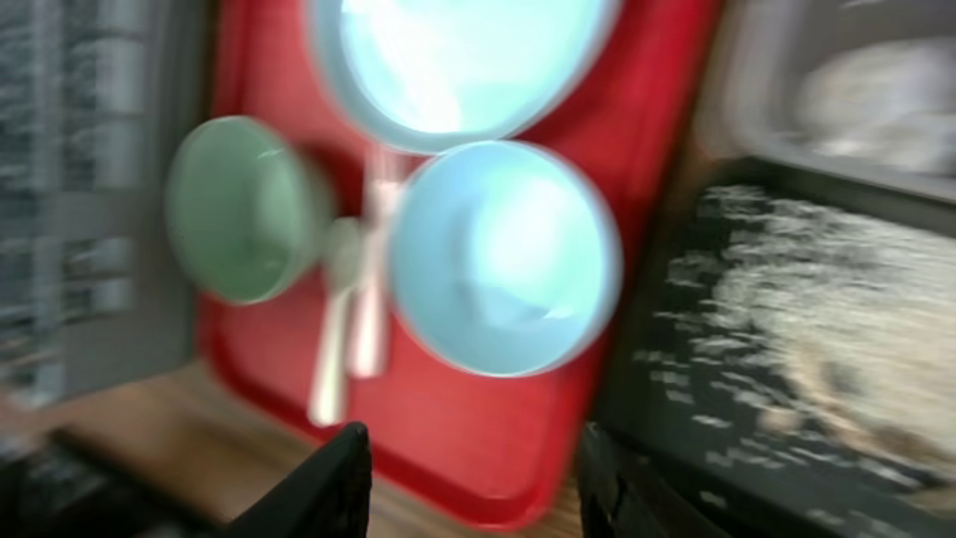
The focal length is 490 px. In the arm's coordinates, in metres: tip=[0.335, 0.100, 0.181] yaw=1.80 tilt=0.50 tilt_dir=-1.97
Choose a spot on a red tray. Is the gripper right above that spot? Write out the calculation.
Red tray: pixel (472, 434)
Spot straight below the gripper: (600, 303)
Offset right in the picture ≈ -0.085 m
Offset up in the picture ≈ -0.104 m
Picture right, in the arm's axes = (cos(yaw), sin(yaw)) = (cos(1.80), sin(1.80)) = (-0.227, 0.974)
Picture up, in the arm's axes = (-sin(yaw), cos(yaw)) = (-0.974, -0.227)
Move = offset right · picture right + offset up · picture up = -0.085 · (-0.227, 0.974) + (-0.104) · (-0.974, -0.227) = (0.121, -0.059) m
New position = tip + move = (0.335, 0.100) + (0.121, -0.059) = (0.456, 0.041) m
Length of the move = √(0.121² + (-0.059)²) = 0.135 m
Lined up (within 0.02 m)? 0.135 ≥ 0.02, so no
